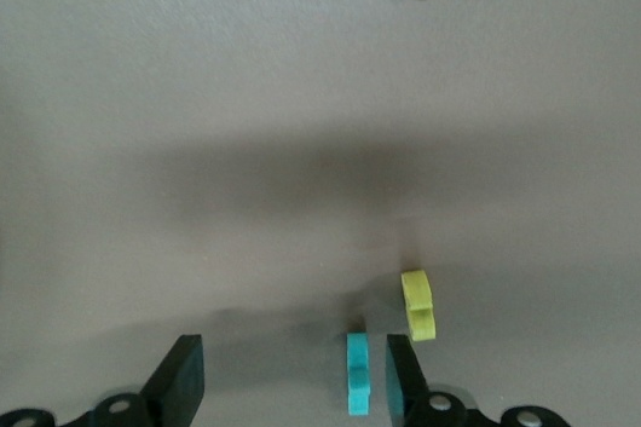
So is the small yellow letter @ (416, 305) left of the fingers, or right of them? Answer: right
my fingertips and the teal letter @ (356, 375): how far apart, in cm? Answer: around 3.0 cm
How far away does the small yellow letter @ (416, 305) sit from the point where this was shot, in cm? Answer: around 16.3 cm
